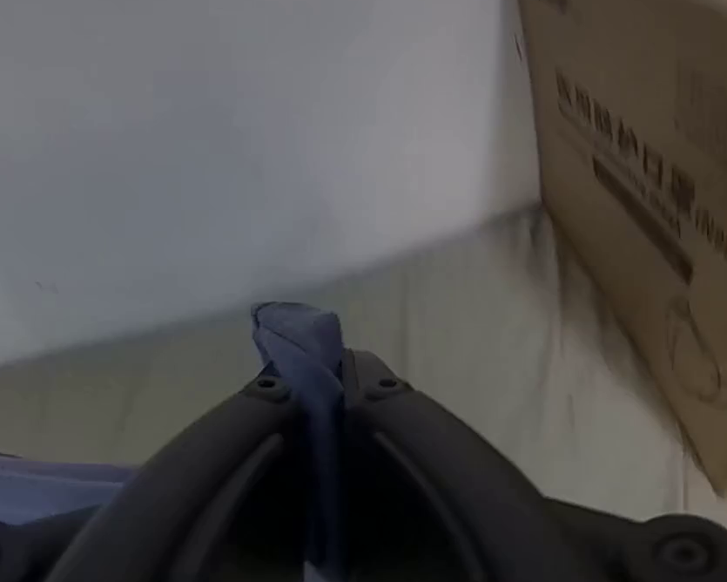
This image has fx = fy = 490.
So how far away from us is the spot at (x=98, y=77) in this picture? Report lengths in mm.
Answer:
565
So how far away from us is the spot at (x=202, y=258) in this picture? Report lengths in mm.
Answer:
826
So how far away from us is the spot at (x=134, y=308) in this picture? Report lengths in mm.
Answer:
888
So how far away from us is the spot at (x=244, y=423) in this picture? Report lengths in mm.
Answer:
87
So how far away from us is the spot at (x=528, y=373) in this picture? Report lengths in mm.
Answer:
671
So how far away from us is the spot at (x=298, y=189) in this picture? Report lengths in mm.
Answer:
761
